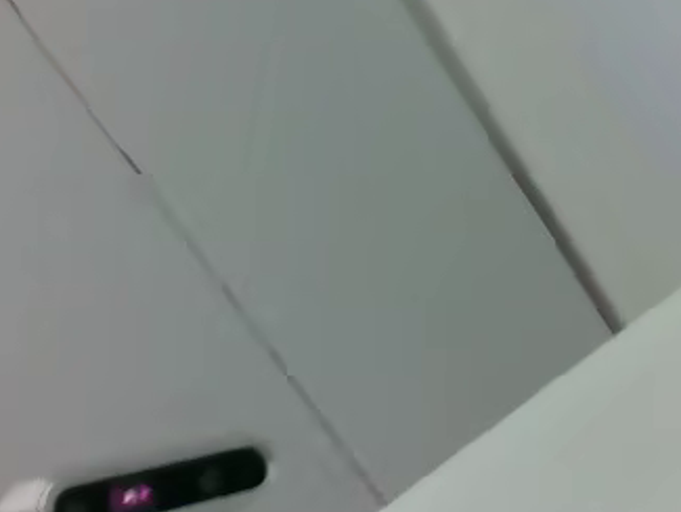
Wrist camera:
(1) i need the depth for the spot at pixel column 656, row 246
Options: 0.60 m | 0.30 m | 1.21 m
Solution: 1.21 m
(2) From where this photo was taken, how far away is the spot at pixel column 638, row 156?
Options: 0.49 m | 2.24 m | 1.05 m | 0.23 m
Solution: 1.05 m
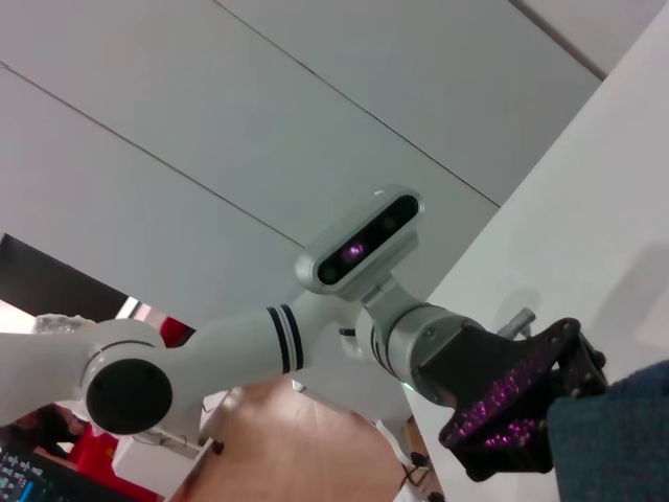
(3) i need the depth for the spot at pixel column 650, row 56
Options: 0.74 m | 0.40 m
Solution: 0.74 m
(4) From where this photo was taken, how far away is the spot at pixel column 228, row 154?
Options: 1.32 m | 2.49 m
Solution: 1.32 m
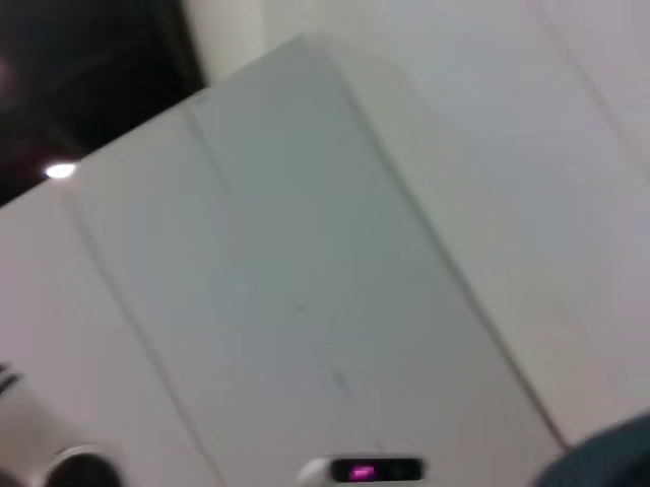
(5) i need the depth for the spot at pixel column 175, row 374
Options: 5.79 m | 12.01 m | 1.35 m | 2.79 m
Solution: 1.35 m
(6) From where this photo was taken, how far away is the spot at pixel column 42, row 60?
Options: 28.47 m | 3.29 m | 6.75 m | 13.86 m
Solution: 3.29 m
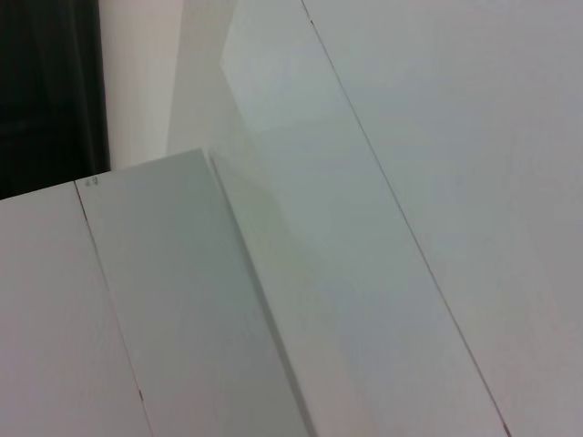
(7) i need the depth for the spot at pixel column 125, row 95
Options: 2.15 m | 1.01 m | 0.47 m | 4.60 m
Solution: 2.15 m
(8) From where this photo was taken, how far away is the spot at pixel column 238, row 110?
Options: 1.12 m | 0.20 m | 0.63 m | 0.36 m
Solution: 1.12 m
